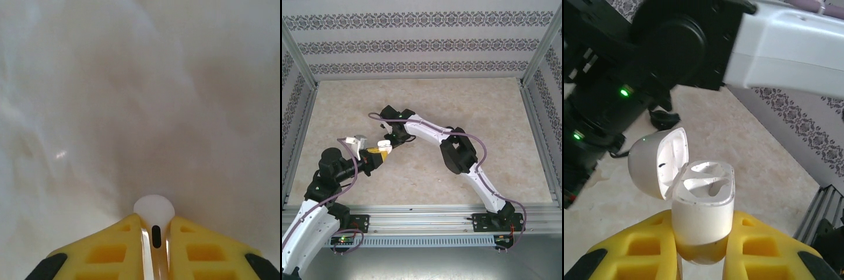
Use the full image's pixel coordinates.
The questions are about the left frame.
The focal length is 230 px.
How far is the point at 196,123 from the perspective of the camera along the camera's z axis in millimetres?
83

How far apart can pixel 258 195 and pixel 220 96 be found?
40mm

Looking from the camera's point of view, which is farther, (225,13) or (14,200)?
(14,200)

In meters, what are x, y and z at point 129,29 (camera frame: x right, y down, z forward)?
(-0.004, -0.040, 0.083)

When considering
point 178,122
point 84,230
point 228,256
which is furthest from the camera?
point 84,230

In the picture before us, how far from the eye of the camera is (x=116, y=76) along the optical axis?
0.288 ft

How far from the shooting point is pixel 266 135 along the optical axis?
7.8 centimetres

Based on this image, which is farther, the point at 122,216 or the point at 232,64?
the point at 122,216

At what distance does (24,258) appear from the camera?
0.118m

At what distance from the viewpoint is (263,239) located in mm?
85

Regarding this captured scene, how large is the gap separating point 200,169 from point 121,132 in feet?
0.112

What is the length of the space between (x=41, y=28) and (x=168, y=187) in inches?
3.16

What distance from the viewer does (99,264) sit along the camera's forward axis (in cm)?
5.9

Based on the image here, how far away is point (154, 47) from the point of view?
8.2 centimetres

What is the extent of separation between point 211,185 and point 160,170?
0.020m

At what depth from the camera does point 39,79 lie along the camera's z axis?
0.317ft

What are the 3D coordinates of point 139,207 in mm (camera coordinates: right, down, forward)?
(0, 28, 93)
